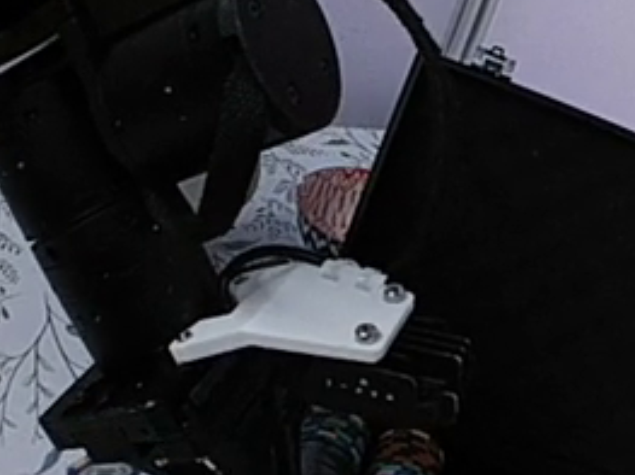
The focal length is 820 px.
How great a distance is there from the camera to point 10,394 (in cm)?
45.0

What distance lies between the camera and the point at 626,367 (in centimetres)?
45.5

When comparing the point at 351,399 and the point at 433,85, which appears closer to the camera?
the point at 351,399

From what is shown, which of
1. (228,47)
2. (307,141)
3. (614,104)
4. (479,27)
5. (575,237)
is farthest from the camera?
(479,27)

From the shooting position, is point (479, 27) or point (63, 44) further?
point (479, 27)

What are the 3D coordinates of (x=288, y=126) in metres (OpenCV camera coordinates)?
(-0.008, -0.031, 0.228)

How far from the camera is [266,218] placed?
66.5cm

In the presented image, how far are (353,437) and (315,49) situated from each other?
24.1 cm

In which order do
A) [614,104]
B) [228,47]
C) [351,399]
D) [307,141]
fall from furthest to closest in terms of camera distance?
[307,141]
[614,104]
[351,399]
[228,47]

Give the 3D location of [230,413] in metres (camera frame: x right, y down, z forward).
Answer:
(-0.030, 0.059, 0.275)

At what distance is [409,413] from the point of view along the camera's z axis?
24.9 centimetres

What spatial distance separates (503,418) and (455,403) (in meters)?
0.234

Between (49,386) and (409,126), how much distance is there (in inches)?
10.14

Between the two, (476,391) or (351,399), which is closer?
(351,399)

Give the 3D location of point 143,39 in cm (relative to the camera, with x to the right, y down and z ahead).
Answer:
(-5.1, -5.7, 23.0)

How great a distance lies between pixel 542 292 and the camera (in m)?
0.462

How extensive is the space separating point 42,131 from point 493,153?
0.284 metres

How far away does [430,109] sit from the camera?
47.2 centimetres

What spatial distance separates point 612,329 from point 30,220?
33.4 cm

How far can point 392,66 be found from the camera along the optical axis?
897 millimetres

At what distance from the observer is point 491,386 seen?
46.5cm

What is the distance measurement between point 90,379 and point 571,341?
284 millimetres

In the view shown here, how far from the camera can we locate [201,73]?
22.8 cm
